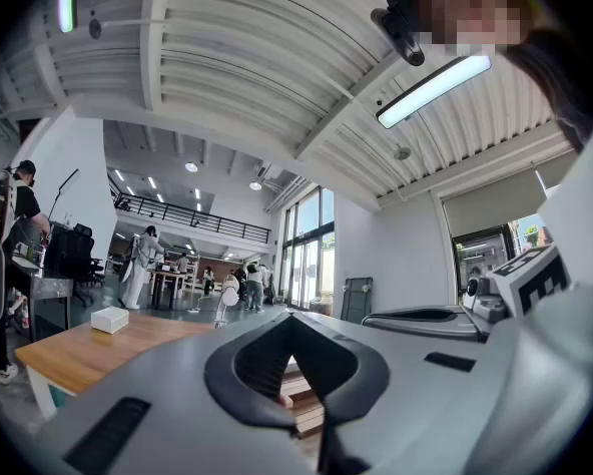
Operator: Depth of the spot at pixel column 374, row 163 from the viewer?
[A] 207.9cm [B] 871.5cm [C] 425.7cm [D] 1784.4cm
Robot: A
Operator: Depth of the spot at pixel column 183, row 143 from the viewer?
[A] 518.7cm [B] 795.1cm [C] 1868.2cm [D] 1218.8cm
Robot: A
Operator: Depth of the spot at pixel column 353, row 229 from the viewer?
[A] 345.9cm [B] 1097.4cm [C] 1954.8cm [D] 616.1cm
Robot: A
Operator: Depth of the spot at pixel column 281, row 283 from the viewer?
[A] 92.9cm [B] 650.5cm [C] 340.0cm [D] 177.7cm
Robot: B
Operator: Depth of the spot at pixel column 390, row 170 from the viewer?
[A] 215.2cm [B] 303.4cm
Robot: A
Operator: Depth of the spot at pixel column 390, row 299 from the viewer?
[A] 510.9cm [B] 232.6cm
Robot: B
